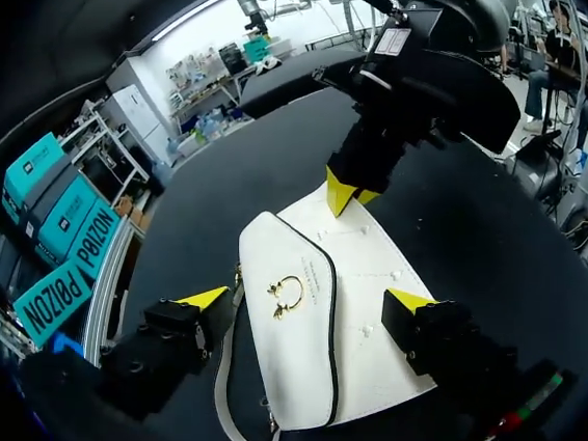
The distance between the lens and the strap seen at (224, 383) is 0.177 m.
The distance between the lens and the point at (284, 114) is 0.577 m.
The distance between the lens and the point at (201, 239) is 0.353 m.
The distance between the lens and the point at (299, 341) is 0.140 m.
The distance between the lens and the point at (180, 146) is 3.759 m.
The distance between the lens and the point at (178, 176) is 0.641 m.
